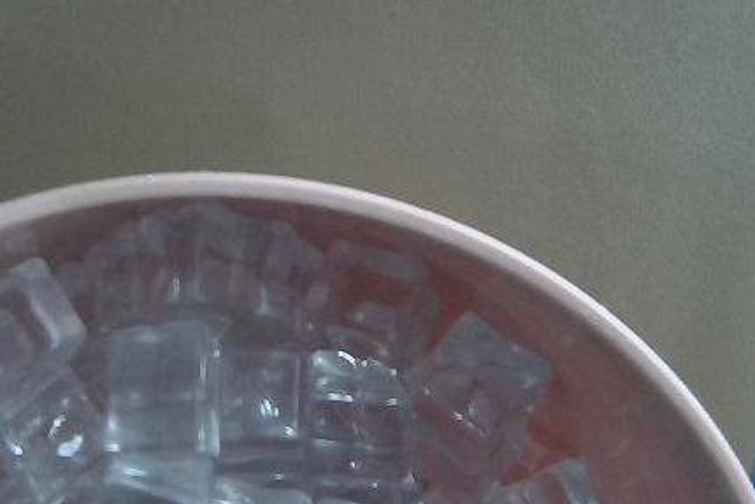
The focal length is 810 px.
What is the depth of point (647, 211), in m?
0.225
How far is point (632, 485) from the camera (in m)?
0.167
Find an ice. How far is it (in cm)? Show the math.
Location: (162, 380)
Opposite edges: (161, 450), (166, 324)
Size in the image = sqrt((166 - 161)^2 + (450 - 324)^2) = 126 px
True size ≈ 2.6 cm
Depth = focal length * true size / size in the image = 810 * 2.6 / 126 = 16.7 cm
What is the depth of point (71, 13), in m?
0.217
